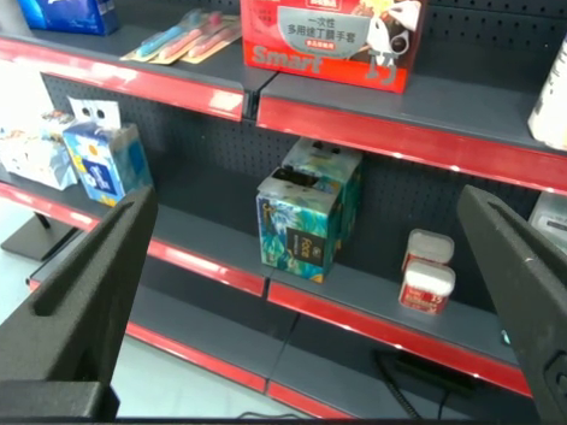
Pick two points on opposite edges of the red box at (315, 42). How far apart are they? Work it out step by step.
Physical size ≈ 23.0 cm
Edges: (243, 42), (418, 42)
Apparent size = 418 − 243 = 175 px
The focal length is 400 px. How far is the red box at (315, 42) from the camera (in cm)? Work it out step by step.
Distance from the camera = focal length × physical size / apparent size = 400 × 23.0 / 175 = 52.6 cm
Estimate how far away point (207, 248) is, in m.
0.813
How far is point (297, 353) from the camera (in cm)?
99.9
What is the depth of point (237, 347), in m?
1.002
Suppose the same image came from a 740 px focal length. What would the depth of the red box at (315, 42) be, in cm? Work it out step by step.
Distance from the camera = focal length × physical size / apparent size = 740 × 23.0 / 175 = 97.3 cm
